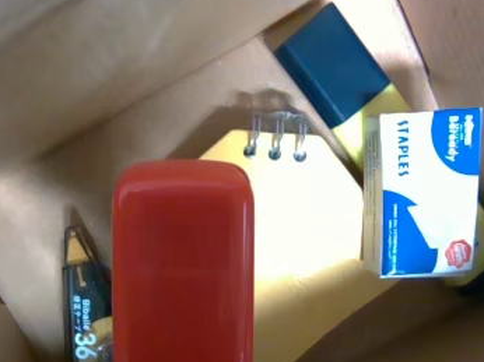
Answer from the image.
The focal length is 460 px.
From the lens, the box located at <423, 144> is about 14cm away.
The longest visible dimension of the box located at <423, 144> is 5cm.
